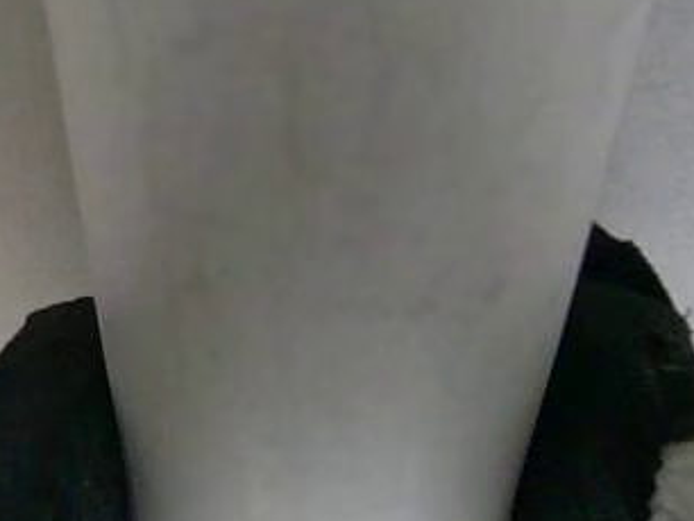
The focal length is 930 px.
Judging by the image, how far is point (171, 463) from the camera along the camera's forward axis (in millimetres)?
72

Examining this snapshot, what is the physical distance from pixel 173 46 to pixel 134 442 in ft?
0.116

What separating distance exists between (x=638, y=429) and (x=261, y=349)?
2.5 centimetres

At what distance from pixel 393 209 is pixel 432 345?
0.037 feet

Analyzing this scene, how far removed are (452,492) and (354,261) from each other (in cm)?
2.5

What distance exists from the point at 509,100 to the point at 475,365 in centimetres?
2.0

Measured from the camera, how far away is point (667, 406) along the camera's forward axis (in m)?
0.063

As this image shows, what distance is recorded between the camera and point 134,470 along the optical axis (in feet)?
0.249

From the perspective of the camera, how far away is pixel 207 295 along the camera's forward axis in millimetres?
60

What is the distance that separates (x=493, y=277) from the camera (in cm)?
6.1

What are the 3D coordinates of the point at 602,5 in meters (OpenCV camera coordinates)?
(0.015, -0.015, 0.054)

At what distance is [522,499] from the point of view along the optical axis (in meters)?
0.079

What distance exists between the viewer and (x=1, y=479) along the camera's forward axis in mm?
60

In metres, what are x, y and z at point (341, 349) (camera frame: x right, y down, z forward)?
(0.000, 0.006, 0.061)

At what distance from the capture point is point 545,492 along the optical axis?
0.075 meters

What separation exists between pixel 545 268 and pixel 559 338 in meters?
0.010

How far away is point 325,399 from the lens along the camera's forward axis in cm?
6.4

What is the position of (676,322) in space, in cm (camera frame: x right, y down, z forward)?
(2.3, 0.4, 6.9)
